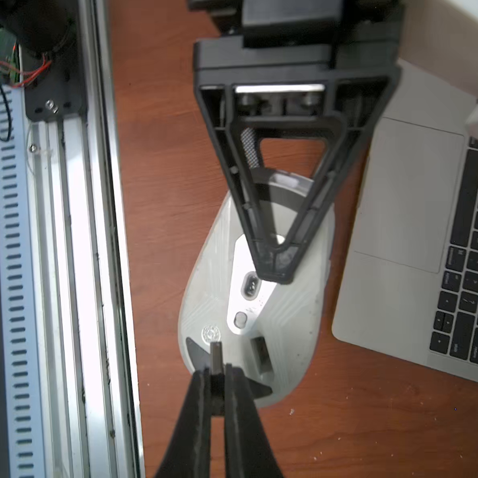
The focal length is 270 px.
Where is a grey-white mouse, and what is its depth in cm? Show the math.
Location: (288, 312)
Opposite edges: (186, 287), (322, 311)
Size in the image = sqrt((322 - 186)^2 + (311 - 287)^2) = 138 px
Real size ≈ 6.3 cm
Depth = focal length * real size / size in the image = 270 * 6.3 / 138 = 12.3 cm
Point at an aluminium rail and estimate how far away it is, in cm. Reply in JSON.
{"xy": [79, 246], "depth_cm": 30.5}
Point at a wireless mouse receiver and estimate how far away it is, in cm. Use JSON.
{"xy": [215, 359], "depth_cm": 9.7}
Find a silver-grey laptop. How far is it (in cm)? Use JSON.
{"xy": [388, 296], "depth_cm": 27.2}
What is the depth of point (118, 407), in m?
0.290
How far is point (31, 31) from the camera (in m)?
0.276
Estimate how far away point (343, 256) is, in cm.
27.9
